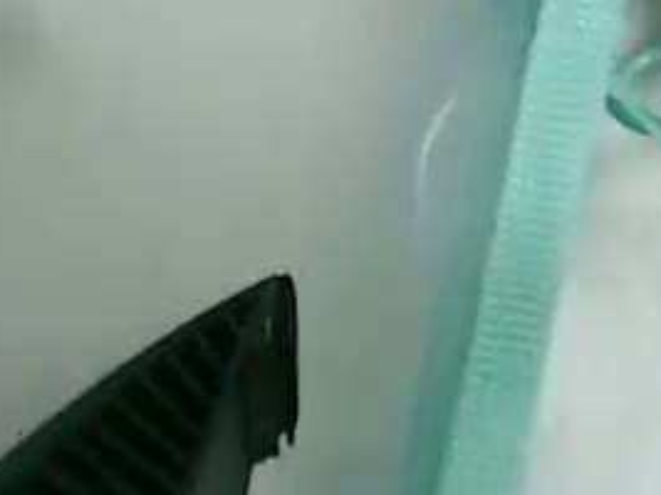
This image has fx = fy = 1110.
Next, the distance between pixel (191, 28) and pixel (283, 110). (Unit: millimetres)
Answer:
18 mm
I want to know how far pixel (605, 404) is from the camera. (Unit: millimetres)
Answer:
164 mm
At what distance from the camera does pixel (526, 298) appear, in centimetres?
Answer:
16.0 cm
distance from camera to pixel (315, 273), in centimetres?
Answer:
16.1 cm
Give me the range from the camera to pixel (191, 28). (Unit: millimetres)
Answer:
163 mm
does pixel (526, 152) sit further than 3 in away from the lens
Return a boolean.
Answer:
true
